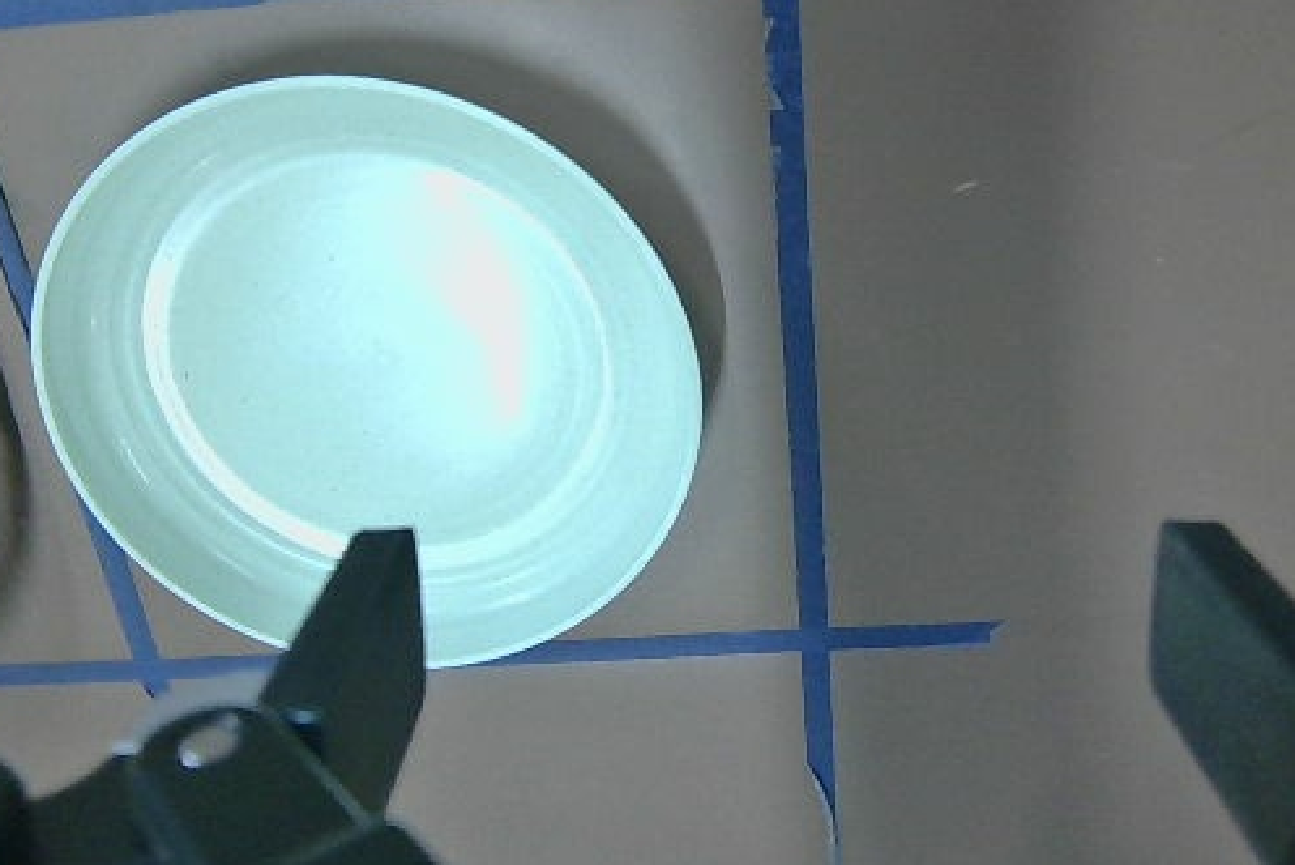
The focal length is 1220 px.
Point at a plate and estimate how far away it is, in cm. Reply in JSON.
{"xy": [366, 369], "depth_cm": 37.6}
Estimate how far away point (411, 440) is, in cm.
38.5
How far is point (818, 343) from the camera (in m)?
0.37
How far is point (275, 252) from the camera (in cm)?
36.1
